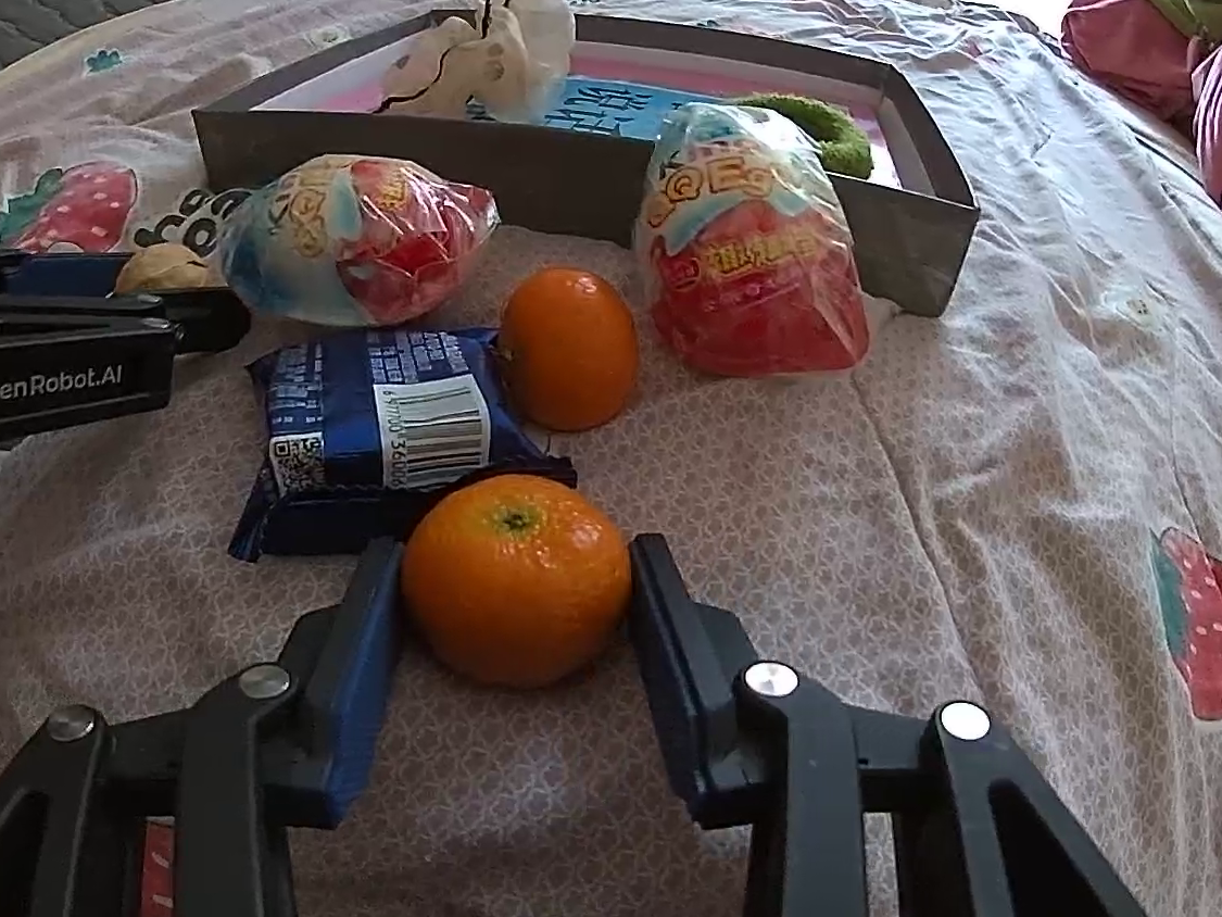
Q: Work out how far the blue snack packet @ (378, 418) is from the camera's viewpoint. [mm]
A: Its depth is about 129 mm.
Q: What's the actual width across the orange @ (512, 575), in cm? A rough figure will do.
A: Close to 4 cm.
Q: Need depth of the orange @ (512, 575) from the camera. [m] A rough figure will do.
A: Around 0.10 m.
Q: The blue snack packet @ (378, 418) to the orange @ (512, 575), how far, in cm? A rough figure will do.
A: Straight line: 4 cm.
